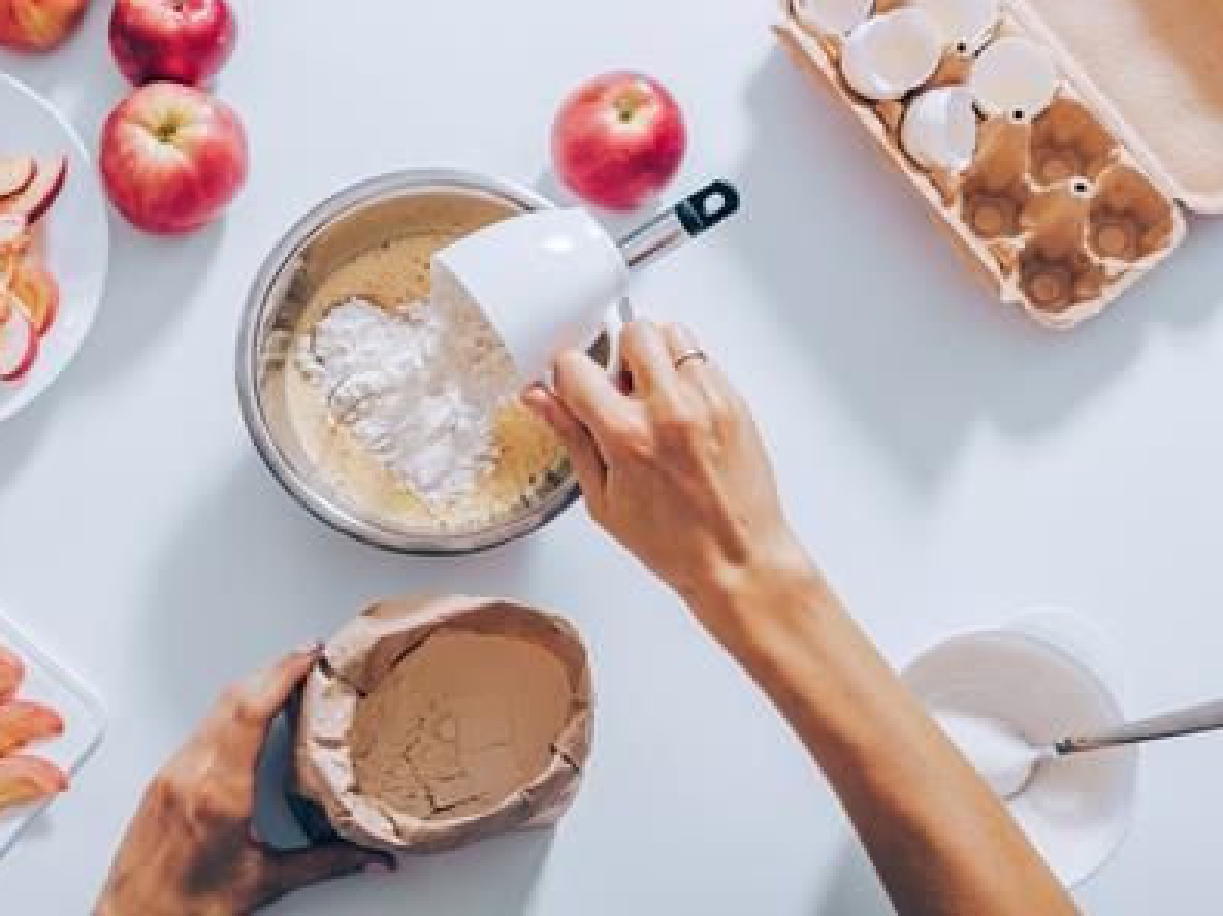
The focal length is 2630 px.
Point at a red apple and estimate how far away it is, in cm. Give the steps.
Location: (171, 159)
Opposite edges: (165, 233), (181, 85)
Span in the image = √((181 − 165)² + (233 − 85)²) = 149 px
True span ≈ 8.0 cm
Depth = focal length × true span ÷ span in the image = 2630 × 8.0 ÷ 149 = 141.2 cm
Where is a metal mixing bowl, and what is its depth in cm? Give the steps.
Location: (289, 301)
Opposite edges: (366, 181), (369, 543)
Span in the image = √((369 − 366)² + (543 − 181)²) = 362 px
True span ≈ 18.9 cm
Depth = focal length × true span ÷ span in the image = 2630 × 18.9 ÷ 362 = 137.3 cm
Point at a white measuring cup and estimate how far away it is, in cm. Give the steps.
Location: (568, 273)
Opposite edges: (478, 307), (738, 205)
Span in the image = √((738 − 478)² + (307 − 205)²) = 279 px
True span ≈ 13.6 cm
Depth = focal length × true span ÷ span in the image = 2630 × 13.6 ÷ 279 = 128.2 cm
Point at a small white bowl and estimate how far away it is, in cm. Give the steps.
Location: (1044, 710)
Opposite edges: (989, 629), (1113, 855)
Span in the image = √((1113 − 989)² + (855 − 629)²) = 258 px
True span ≈ 13.8 cm
Depth = focal length × true span ÷ span in the image = 2630 × 13.8 ÷ 258 = 140.7 cm
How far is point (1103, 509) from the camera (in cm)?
147.3
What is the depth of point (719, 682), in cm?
144.0
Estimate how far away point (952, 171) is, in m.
1.415
